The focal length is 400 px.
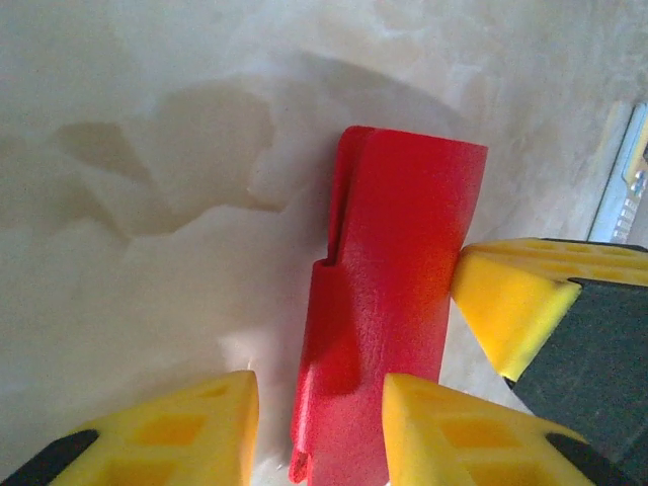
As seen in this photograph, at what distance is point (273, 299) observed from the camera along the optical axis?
0.100 metres

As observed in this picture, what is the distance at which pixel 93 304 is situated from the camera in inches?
2.74

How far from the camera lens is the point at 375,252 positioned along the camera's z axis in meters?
0.100

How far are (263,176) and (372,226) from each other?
0.029m

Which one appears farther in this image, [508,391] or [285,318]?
[508,391]

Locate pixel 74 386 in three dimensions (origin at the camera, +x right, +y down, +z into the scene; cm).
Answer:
(-4.4, 2.5, 7.1)

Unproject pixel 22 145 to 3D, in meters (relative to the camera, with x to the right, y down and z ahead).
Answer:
(-0.042, -0.015, 0.057)

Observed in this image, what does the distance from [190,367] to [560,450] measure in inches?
2.79

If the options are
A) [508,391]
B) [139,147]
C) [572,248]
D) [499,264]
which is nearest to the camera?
[139,147]

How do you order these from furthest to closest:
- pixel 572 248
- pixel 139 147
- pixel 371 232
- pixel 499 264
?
pixel 572 248 > pixel 499 264 > pixel 371 232 > pixel 139 147

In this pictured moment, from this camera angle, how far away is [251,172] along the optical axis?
85 millimetres

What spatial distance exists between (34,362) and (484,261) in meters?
0.116

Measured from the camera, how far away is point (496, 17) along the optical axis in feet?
0.442

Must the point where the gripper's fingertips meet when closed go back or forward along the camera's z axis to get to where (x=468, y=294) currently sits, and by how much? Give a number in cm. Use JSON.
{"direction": "forward", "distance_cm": 3.4}

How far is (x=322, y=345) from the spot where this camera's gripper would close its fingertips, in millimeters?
11

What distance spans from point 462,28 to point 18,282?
13.2cm

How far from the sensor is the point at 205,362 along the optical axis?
0.090 metres

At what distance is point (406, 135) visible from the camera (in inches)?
3.71

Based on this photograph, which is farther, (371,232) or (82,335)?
(371,232)

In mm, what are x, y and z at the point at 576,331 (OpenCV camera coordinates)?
(68, 22, 104)

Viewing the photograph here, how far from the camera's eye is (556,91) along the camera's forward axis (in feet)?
0.626

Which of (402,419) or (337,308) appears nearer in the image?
(402,419)

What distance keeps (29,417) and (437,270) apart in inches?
4.04

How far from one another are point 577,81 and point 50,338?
0.827 feet

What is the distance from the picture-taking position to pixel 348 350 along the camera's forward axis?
0.341 ft

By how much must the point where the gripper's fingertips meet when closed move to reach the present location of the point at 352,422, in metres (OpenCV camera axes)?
(0.009, 0.016, 0.019)

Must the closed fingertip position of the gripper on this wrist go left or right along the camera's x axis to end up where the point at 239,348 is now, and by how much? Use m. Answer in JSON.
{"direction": "left", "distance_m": 0.020}
